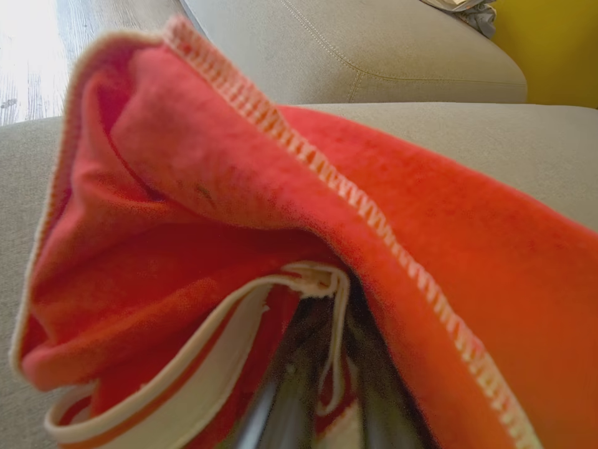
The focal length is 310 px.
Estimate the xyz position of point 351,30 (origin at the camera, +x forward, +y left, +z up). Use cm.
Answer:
(48.9, -8.4, 31.5)

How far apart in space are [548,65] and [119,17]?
132.0 cm

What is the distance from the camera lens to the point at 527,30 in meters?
0.64

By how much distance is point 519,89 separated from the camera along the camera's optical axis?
22.39 inches

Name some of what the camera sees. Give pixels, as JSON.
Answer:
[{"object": "red clothing", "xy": [436, 236]}, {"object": "seat", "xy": [592, 149]}]

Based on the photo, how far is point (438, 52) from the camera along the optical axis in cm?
49.1

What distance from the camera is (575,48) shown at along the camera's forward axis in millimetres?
573

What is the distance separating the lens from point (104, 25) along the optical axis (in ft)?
3.37

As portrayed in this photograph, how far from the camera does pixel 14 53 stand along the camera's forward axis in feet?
2.87

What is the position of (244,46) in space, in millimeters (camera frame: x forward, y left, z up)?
(693, 120, 394)

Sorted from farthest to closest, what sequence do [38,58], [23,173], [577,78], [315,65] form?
1. [38,58]
2. [577,78]
3. [315,65]
4. [23,173]

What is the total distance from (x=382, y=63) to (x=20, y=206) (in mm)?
450

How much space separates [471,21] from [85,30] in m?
1.12

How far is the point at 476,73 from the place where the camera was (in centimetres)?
51.2

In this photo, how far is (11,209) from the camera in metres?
0.19

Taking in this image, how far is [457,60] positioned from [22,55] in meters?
1.10

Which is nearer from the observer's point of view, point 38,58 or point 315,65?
point 315,65
